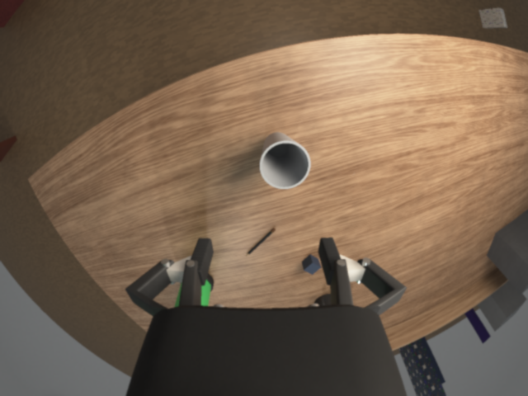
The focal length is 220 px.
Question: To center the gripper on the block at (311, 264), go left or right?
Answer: I'm going with right.

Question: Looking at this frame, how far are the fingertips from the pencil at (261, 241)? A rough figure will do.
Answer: Around 36 centimeters, I'd say.

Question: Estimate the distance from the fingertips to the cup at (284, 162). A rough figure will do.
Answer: The gap is 26 centimeters.

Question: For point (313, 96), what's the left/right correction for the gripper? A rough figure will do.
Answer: That's 8 centimeters right.

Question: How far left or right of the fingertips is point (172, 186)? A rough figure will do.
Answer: About 18 centimeters left.

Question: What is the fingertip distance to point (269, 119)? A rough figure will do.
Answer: 29 centimeters in a straight line.

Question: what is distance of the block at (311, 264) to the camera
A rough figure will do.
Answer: 50 centimeters, roughly.

